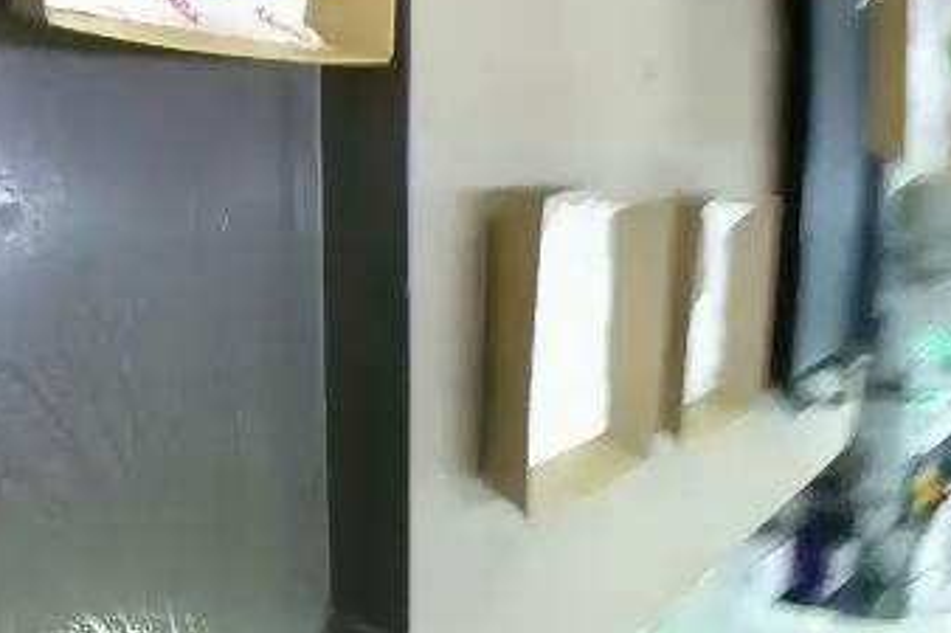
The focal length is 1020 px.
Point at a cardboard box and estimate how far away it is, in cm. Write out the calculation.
Location: (744, 288)
Opposite edges: (715, 425), (727, 200)
Apparent size = √((727 - 715)² + (425 - 200)²) = 225 px
Actual size ≈ 15.1 cm
Depth = focal length × actual size / apparent size = 1020 × 15.1 / 225 = 68.5 cm
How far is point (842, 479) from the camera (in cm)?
247.3
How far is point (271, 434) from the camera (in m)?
0.35
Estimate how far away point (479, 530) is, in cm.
47.9
